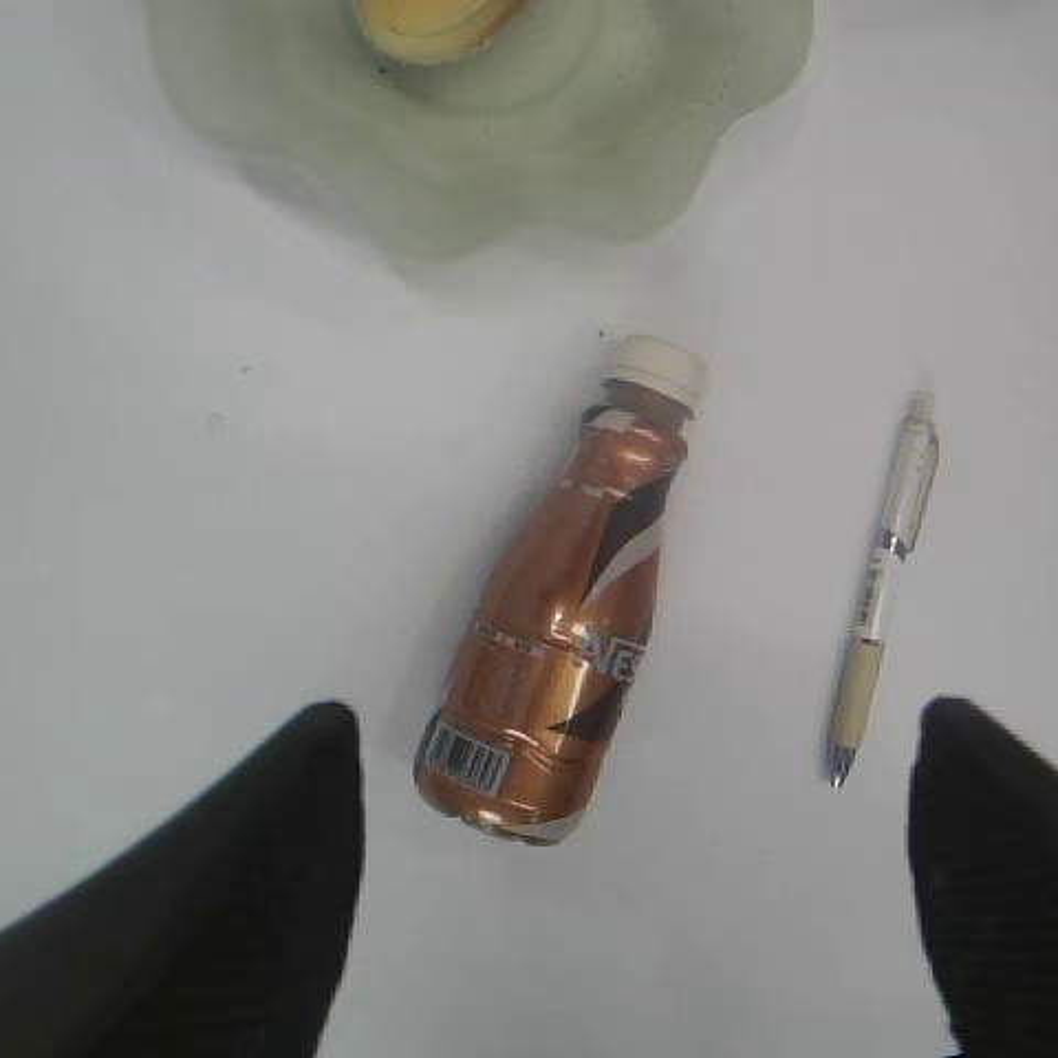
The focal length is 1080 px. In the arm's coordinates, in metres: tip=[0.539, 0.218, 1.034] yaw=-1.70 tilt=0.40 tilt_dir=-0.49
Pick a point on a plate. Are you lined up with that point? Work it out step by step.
Plate: at (585, 122)
Going straight down, the gripper lands at: (523, 598)
Gap right in the image: about 0.023 m
Gap up in the image: about 0.165 m
Image right, in the arm's axes = (cos(yaw), sin(yaw)) = (cos(-1.70), sin(-1.70)) = (-0.129, -0.992)
Image up, in the arm's axes = (-sin(yaw), cos(yaw)) = (0.992, -0.129)
Move = gap right * image right + gap up * image up = 0.023 * (-0.129, -0.992) + 0.165 * (0.992, -0.129) = (0.161, -0.044) m
New position = tip + move = (0.539, 0.218) + (0.161, -0.044) = (0.700, 0.174) m
Length of the move = sqrt(0.161^2 + (-0.044)^2) = 0.167 m
Lined up (within 0.02 m)? 0.167 >= 0.02, so no
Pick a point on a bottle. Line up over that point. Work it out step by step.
Bottle: at (512, 750)
Going straight down, the gripper lands at: (523, 598)
Gap right in the image: about -0.003 m
Gap up in the image: about -0.045 m
Image right, in the arm's axes = (cos(yaw), sin(yaw)) = (cos(-1.70), sin(-1.70)) = (-0.129, -0.992)
Image up, in the arm's axes = (-sin(yaw), cos(yaw)) = (0.992, -0.129)
Move = gap right * image right + gap up * image up = -0.003 * (-0.129, -0.992) + (-0.045) * (0.992, -0.129) = (-0.044, 0.009) m
New position = tip + move = (0.539, 0.218) + (-0.044, 0.009) = (0.495, 0.227) m
Length of the move = sqrt((-0.044)^2 + 0.009^2) = 0.045 m
Lined up before moving (within 0.02 m)? 0.045 >= 0.02, so no
